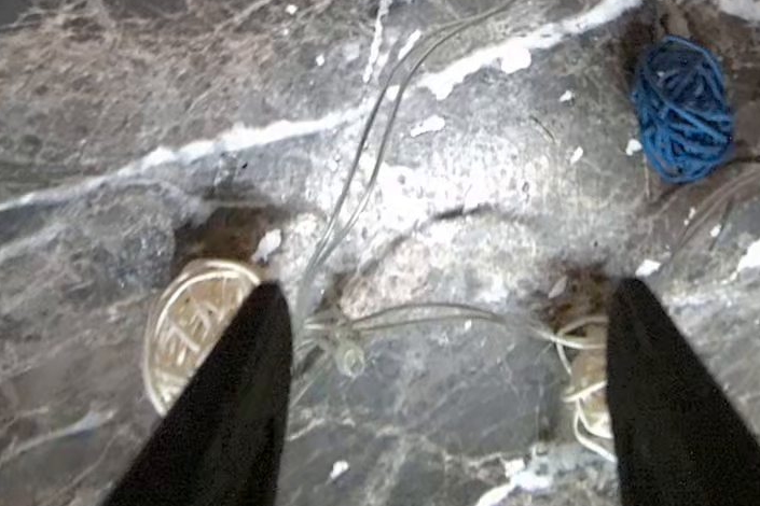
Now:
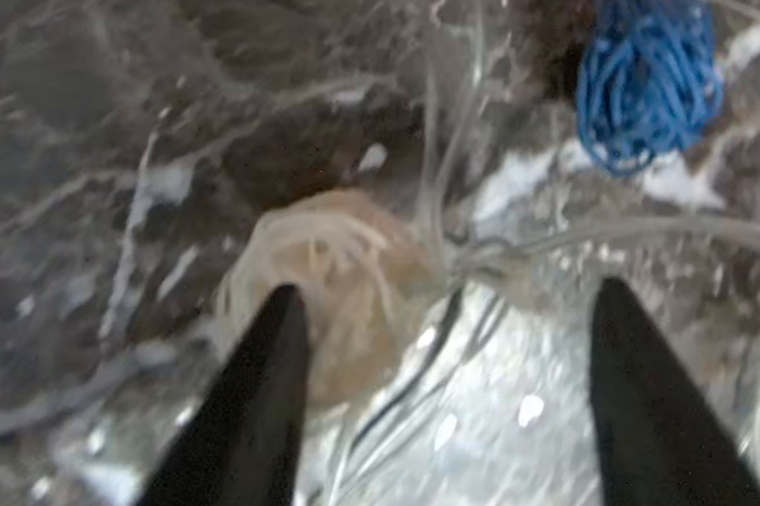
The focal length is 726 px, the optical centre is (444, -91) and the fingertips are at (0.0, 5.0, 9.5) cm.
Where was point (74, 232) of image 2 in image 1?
[347, 17]
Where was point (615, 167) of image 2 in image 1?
out of view
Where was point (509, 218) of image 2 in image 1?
[622, 23]
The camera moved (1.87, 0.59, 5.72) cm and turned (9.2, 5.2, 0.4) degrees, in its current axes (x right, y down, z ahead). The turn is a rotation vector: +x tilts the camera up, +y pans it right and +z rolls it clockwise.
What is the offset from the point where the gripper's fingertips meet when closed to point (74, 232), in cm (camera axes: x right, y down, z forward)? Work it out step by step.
Match in image 1: (347, 17)
Lens distortion: small
With the camera's turn undone = (347, 17) rotated by (-9.2, -5.2, -0.4) degrees = (275, 144)
Parallax in x = 275 − 74 = 201 px
Pixels from centre = 275 − 444 = -169 px
Depth = (focal length × move right − pixels from centre × move ahead) ÷ parallax = (726 × 1.87 − (-169) × 5.72) ÷ 201 = (1357.62 − (-966.68)) ÷ 201 = 2324.3 ÷ 201 = 11.6 cm
Right of the camera ≈ -5.9 cm
Down from the camera ≈ 4.8 cm
From the fingertips = (right, down, depth) − fingertips = (-5.9, 4.8, 11.6) − (0.0, 5.0, 9.5) = (-5.9, -0.2, 2.1) cm
Between the fingers? no
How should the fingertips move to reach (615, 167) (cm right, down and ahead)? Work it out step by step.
Match in image 1: out of view, so can't triangulate
Depth by eye ≈ 12.9 cm
Right of the camera ≈ 3.0 cm
Down from the camera ≈ 4.3 cm
From the fingertips = (right, down, depth) − fingertips = (3.0, 4.3, 12.9) − (0.0, 5.0, 9.5) = (3.0, -0.7, 3.4) cm
Between the fingers? no
